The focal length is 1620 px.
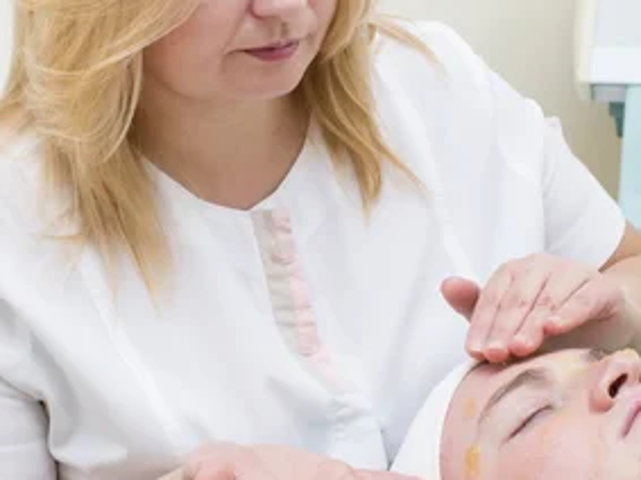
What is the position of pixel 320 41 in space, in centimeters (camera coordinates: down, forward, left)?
(-18, 149, 0)

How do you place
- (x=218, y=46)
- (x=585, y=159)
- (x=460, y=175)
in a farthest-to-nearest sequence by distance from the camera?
(x=585, y=159)
(x=460, y=175)
(x=218, y=46)

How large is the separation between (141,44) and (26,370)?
304mm

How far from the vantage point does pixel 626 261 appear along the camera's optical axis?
5.66 feet

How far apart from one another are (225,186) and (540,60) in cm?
118

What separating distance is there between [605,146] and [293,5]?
53.5 inches

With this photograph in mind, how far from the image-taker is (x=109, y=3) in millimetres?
1376

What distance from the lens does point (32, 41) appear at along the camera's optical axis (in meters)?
1.47

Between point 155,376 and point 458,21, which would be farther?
point 458,21

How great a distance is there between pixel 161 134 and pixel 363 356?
0.29 meters

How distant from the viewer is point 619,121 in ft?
7.92

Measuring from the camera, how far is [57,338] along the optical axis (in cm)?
143

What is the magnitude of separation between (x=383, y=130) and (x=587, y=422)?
0.43m

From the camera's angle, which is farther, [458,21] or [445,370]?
[458,21]

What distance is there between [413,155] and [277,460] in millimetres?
469

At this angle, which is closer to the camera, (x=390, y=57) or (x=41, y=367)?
(x=41, y=367)

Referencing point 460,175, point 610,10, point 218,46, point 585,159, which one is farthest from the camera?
point 585,159

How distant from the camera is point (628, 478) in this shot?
52.4 inches

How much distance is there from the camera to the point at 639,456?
134 cm

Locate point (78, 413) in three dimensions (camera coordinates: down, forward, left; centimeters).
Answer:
(15, 146, 22)

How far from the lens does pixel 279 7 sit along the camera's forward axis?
1.37 metres

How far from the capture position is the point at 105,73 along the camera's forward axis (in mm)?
1403

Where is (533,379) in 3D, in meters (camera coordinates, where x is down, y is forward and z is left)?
(0.12, 1.43, -0.19)
